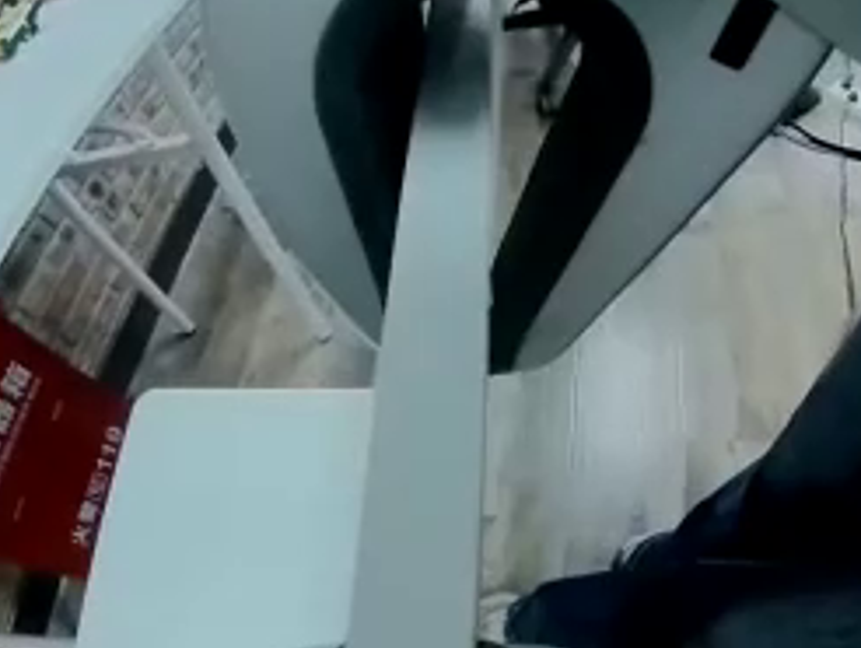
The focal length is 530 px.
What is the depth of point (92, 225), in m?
0.83
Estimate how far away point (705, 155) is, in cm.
8.1
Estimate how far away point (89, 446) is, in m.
0.79
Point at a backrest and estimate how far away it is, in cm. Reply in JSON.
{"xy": [421, 499], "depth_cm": 8.1}
